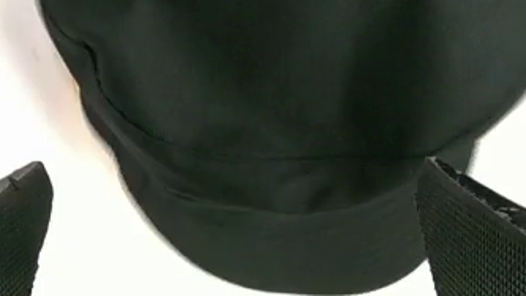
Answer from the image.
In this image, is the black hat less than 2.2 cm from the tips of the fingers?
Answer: no
